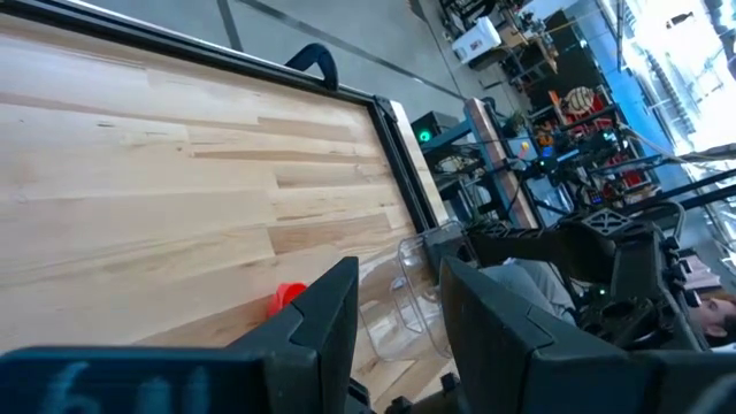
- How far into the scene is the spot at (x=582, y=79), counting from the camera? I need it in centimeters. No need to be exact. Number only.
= 472
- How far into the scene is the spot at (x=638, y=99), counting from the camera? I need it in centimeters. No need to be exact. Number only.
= 454
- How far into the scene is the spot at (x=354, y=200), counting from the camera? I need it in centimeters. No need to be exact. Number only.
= 66
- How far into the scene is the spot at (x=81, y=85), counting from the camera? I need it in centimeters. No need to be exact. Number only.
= 37
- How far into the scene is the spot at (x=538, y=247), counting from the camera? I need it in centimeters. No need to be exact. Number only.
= 51
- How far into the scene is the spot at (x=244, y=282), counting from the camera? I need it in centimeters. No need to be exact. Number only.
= 42
